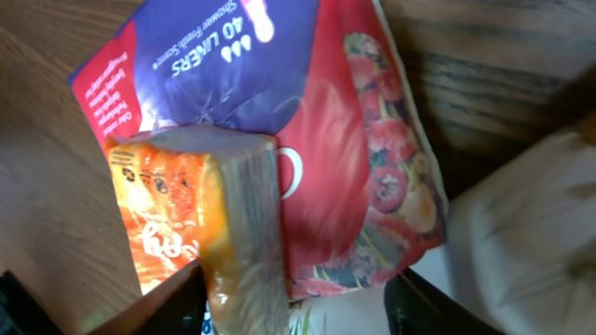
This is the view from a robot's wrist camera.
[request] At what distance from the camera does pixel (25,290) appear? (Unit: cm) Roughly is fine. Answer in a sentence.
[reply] Pixel (25,290) lies at roughly 42 cm from the camera.
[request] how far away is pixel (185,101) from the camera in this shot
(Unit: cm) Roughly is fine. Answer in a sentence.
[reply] Pixel (185,101) has a depth from the camera of 10 cm.
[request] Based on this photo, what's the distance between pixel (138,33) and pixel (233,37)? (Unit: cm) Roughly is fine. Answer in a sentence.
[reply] Pixel (138,33) and pixel (233,37) are 4 cm apart.
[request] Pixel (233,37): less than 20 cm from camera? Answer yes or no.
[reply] yes
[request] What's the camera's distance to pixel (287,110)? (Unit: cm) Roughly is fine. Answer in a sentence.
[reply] The estimated depth of pixel (287,110) from the camera is 8 cm.
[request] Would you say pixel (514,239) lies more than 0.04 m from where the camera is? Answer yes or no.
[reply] yes
